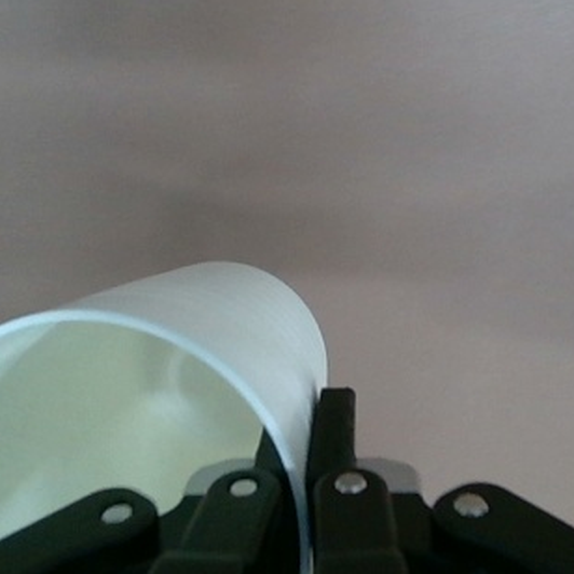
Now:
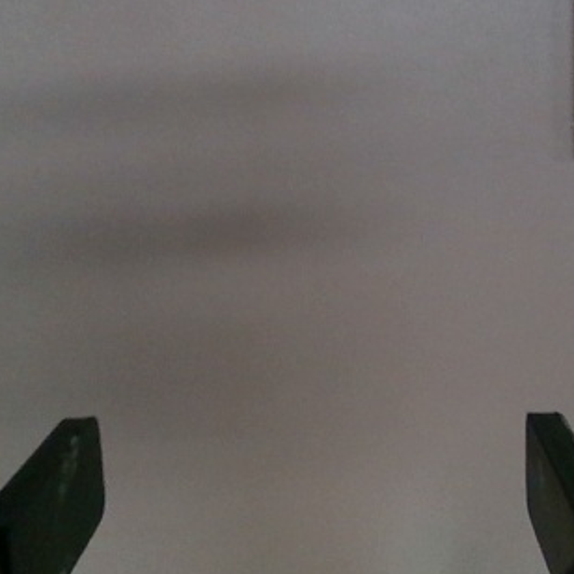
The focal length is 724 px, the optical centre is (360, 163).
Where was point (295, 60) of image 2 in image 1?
[284, 144]
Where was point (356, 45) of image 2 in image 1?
[398, 131]
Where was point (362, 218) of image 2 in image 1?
[371, 417]
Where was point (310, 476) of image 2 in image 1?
out of view
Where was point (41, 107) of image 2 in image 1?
out of view
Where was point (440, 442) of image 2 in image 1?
out of view
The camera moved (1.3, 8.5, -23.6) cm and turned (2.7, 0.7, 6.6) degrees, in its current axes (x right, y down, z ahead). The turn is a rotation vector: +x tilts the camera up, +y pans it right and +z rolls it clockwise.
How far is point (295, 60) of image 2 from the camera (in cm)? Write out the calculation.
Match in image 1: (284, 144)
Lens distortion: small
Corrected for the turn = (284, 144) rotated by (-2.7, -0.7, -6.6) degrees = (275, 187)
Shift in y = 187 - 60 = 127 px
Pixels from centre = 187 - 163 = 24 px
Depth = (focal length * move down - pixels from centre * move ahead) / shift = (724 * 8.5 - 24 * (-23.6)) / 127 = (6154 - (-566.4)) / 127 = 6720.4 / 127 = 52.9 cm
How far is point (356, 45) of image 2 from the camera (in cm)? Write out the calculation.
Match in image 1: (398, 131)
Lens distortion: small
Corrected for the turn = (398, 131) rotated by (-2.7, -0.7, -6.6) degrees = (387, 161)
Shift in y = 161 - 45 = 116 px
Pixels from centre = 161 - 163 = -2 px
Depth = (focal length * move down - pixels from centre * move ahead) / shift = (724 * 8.5 - (-2) * (-23.6)) / 116 = (6154 - 47.2) / 116 = 6106.8 / 116 = 52.6 cm
